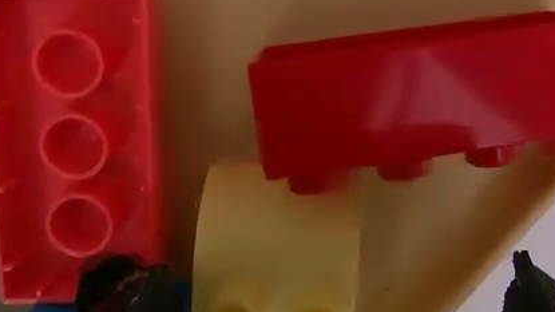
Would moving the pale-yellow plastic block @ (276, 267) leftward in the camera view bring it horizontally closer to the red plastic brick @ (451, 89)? No
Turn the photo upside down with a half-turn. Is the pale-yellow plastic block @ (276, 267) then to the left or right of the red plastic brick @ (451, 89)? Right
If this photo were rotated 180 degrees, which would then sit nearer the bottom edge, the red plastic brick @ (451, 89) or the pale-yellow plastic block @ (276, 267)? The red plastic brick
